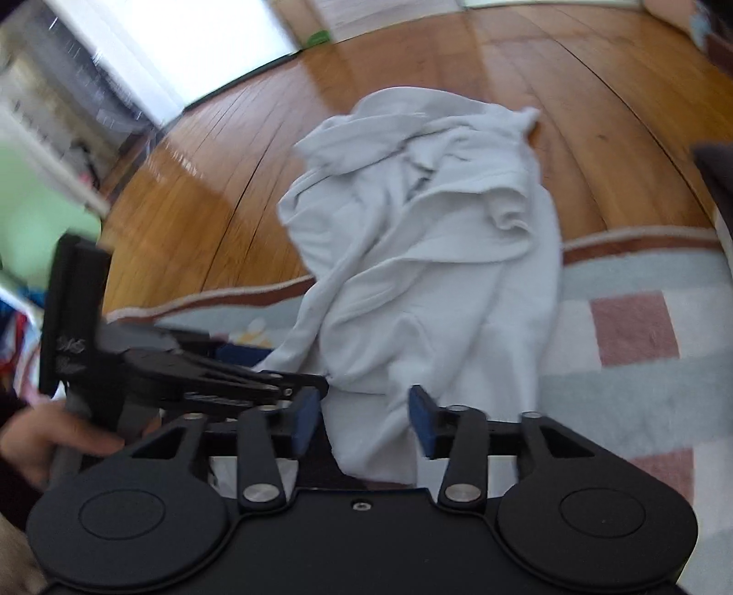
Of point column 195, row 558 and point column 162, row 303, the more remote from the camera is point column 162, row 303.
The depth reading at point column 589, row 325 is 0.200 m.
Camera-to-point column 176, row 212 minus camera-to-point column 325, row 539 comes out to 0.528 m.
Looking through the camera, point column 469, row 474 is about 0.061 m away.
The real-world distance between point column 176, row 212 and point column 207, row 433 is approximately 0.626 m.
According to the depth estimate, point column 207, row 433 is 0.080 m from the camera.
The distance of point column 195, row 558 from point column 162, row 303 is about 0.471 m.
